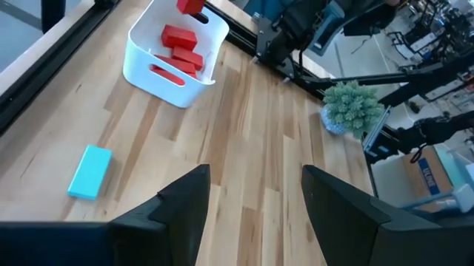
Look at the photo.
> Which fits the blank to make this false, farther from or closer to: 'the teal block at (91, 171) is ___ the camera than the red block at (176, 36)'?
farther from
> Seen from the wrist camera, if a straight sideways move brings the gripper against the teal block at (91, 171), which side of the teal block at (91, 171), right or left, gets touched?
right
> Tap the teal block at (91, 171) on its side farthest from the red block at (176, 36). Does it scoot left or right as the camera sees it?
right
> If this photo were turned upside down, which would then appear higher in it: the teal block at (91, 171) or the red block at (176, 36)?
the teal block
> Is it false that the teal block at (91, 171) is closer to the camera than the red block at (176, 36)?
no
